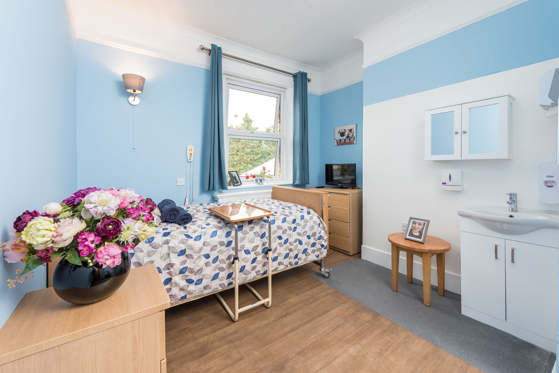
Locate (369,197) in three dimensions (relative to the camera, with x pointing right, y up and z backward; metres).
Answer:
(1.13, -0.14, -3.03)

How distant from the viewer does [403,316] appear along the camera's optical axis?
6.27 feet

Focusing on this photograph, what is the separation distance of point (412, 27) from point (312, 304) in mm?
2952

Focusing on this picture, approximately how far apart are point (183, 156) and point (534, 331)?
3455mm

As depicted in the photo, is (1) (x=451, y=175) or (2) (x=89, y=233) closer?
(2) (x=89, y=233)

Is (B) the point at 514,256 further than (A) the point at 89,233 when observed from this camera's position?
Yes

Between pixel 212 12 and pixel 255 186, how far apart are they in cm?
216

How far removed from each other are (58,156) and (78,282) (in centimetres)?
127

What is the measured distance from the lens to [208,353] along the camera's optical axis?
1544 mm

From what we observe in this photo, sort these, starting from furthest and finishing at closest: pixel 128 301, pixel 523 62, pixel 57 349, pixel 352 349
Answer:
pixel 523 62
pixel 352 349
pixel 128 301
pixel 57 349

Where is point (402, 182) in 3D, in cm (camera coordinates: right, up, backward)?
(136, 5, -268)

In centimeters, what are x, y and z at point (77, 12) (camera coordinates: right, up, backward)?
(-196, 170, -235)

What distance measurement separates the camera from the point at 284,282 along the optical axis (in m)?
2.48

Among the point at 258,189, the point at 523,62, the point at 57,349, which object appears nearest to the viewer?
the point at 57,349

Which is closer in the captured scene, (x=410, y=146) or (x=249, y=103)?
(x=410, y=146)

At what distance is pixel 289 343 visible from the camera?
1.63m

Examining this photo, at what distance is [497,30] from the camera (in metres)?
2.00

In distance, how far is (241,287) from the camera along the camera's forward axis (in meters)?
2.38

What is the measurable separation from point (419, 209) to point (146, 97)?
3229 mm

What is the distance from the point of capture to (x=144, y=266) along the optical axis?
4.21 ft

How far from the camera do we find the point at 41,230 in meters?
0.72

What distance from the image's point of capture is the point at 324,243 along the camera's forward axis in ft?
8.48

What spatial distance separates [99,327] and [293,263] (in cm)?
180
